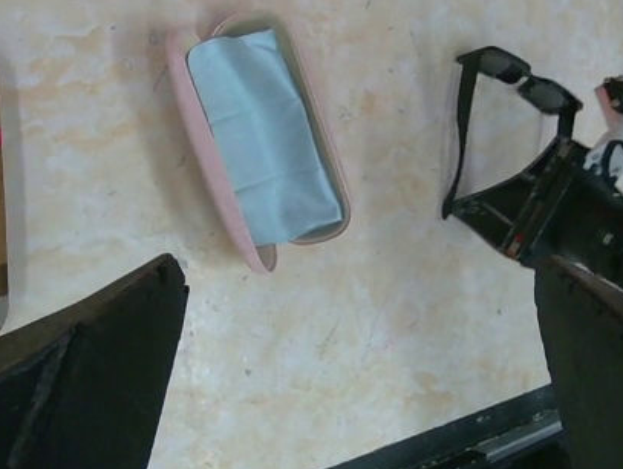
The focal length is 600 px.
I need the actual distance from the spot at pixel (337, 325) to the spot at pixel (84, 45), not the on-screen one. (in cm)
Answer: The segment joining the spot at pixel (337, 325) and the spot at pixel (84, 45) has a length of 26.1 centimeters.
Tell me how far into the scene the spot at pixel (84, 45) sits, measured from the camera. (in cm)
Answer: Along the camera's viewing axis, the spot at pixel (84, 45) is 35.9 centimeters out.
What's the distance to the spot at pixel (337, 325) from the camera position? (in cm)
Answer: Measured from the camera, the spot at pixel (337, 325) is 46.2 centimeters away.
